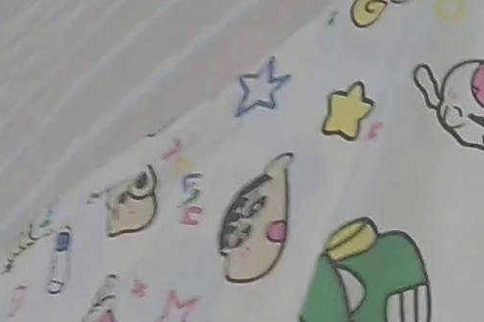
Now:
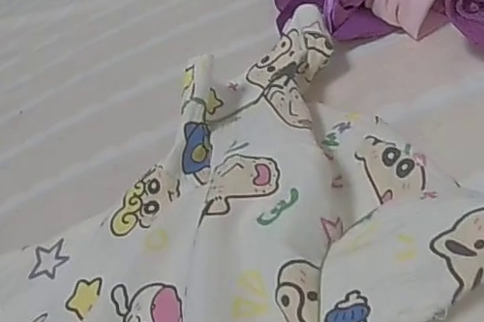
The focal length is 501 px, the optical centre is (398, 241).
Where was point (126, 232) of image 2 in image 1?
[375, 21]
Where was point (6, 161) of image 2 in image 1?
[135, 39]
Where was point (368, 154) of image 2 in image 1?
out of view
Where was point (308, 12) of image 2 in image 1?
out of view
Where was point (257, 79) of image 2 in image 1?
out of view
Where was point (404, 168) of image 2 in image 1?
out of view
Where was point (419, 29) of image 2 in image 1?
out of view
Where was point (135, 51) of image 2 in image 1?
out of view
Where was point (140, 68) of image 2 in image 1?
out of view
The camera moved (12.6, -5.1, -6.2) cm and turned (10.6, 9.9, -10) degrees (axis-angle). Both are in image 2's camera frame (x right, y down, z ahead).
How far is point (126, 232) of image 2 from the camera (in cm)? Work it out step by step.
Match in image 1: (375, 21)
Lens distortion: too large to triangulate
Estimated depth ~ 26.8 cm
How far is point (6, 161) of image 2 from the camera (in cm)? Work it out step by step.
Match in image 1: (135, 39)
Lens distortion: too large to triangulate
Estimated depth ~ 36.7 cm
